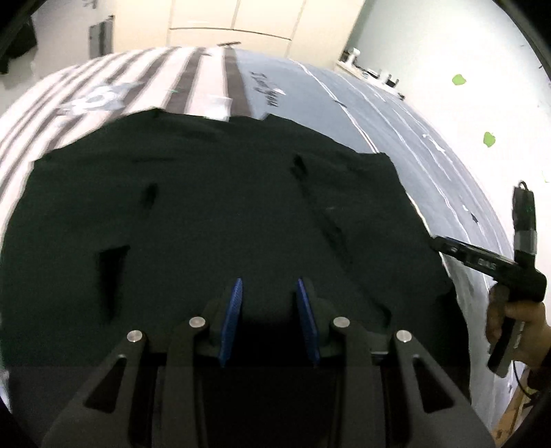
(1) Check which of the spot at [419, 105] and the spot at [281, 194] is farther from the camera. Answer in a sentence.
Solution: Of the pair the spot at [419, 105] and the spot at [281, 194], the one farther out is the spot at [419, 105].
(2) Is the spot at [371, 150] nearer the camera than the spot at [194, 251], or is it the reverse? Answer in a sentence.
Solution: The spot at [371, 150] and the spot at [194, 251] differ in depth, and the closer of them is the spot at [194, 251].
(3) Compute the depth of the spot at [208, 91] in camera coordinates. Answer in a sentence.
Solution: The range from the camera to the spot at [208, 91] is 0.307 m.
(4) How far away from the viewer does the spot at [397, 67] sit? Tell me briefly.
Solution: The depth of the spot at [397, 67] is 0.922 m.
